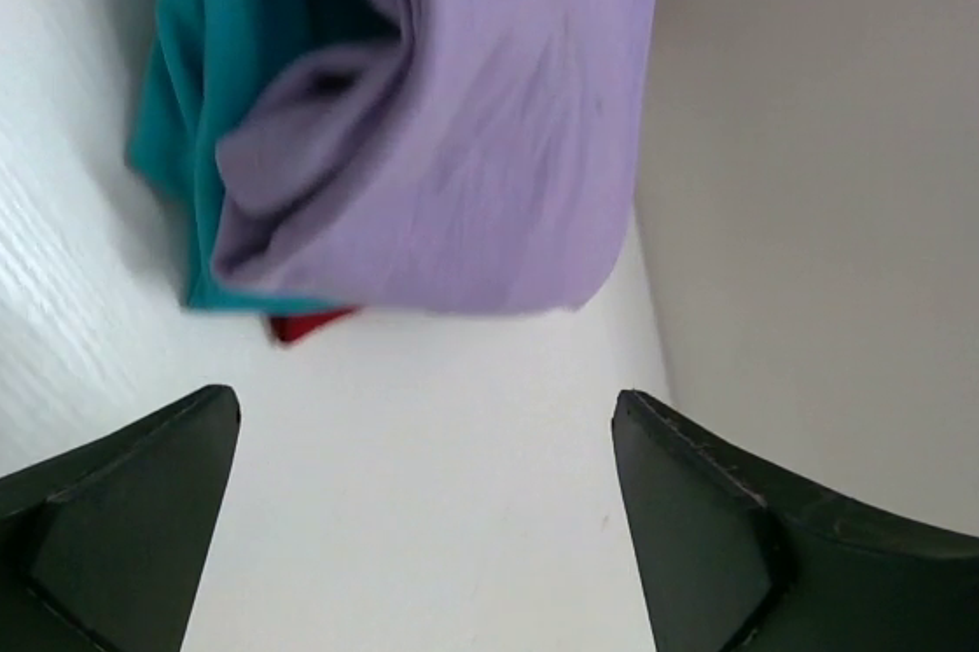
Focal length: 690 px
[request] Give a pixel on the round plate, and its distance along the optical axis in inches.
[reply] There isn't a round plate in this view.
